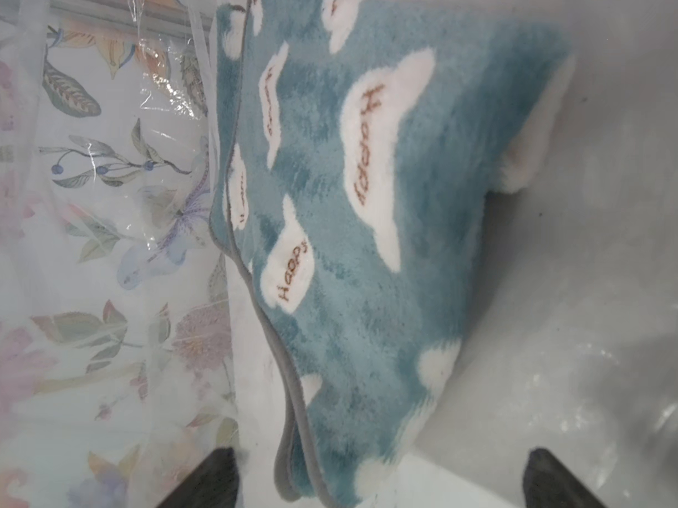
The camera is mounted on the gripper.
depth at the spot at 539,294 = 110 millimeters
the spot at 172,195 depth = 586 millimeters
estimated depth of the spot at 214,167 = 611 millimeters
dist the spot at 539,294 to the spot at 547,251 = 13 millimeters
the spot at 133,92 distance from lens = 583 millimeters
depth of the spot at 402,37 = 129 millimeters
the spot at 514,474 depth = 120 millimeters
